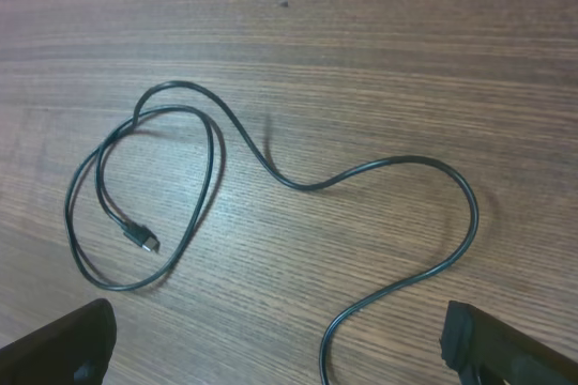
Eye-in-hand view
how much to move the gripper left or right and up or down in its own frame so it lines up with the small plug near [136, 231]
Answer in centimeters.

It's 10.1 cm to the left and 5.1 cm down in the gripper's frame.

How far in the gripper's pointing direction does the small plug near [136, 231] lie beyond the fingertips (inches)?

Around 5.1 in to go.

